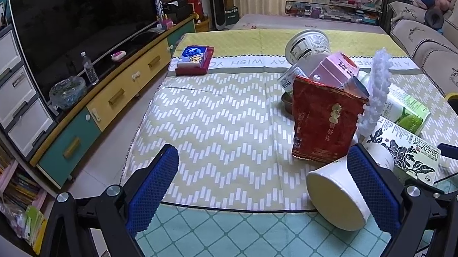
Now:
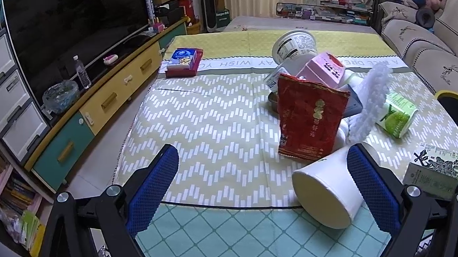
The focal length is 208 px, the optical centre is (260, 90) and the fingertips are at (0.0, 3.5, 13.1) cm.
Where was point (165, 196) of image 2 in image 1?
[175, 198]
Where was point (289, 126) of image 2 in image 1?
[304, 129]
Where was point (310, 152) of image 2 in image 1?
[325, 155]
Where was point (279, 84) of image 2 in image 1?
[294, 86]
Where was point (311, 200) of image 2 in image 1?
[325, 202]
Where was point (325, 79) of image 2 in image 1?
[340, 78]
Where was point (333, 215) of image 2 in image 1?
[347, 217]
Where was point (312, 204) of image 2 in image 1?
[326, 206]
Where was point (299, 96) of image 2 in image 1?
[315, 100]
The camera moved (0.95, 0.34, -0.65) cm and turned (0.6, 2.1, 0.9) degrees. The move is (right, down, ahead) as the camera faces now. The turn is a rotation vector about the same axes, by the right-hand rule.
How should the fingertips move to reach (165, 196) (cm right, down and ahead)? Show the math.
Same point in image 1: (175, 198)
Lens distortion: too large to triangulate
Depth ≈ 21.7 cm
Right of the camera ≈ -12.0 cm
Down from the camera ≈ 13.4 cm
Offset = (right, down, depth) − fingertips = (-12.0, 13.4, 21.7) − (0.0, 3.5, 13.1) = (-12.0, 9.9, 8.6) cm
Between the fingers? no
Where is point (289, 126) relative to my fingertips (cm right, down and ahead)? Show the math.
Same point in image 1: (304, 129)
Lens distortion: small
Corrected for the turn = (304, 129) rotated by (-0.6, -2.1, -0.9) degrees = (297, 130)
Disparity in x = 297 − 289 = 8 px, too small to triangulate
Depth ≈ 25.4 cm
Right of the camera ≈ 3.7 cm
Down from the camera ≈ 4.5 cm
Offset = (right, down, depth) − fingertips = (3.7, 4.5, 25.4) − (0.0, 3.5, 13.1) = (3.7, 1.0, 12.3) cm
Between the fingers? no
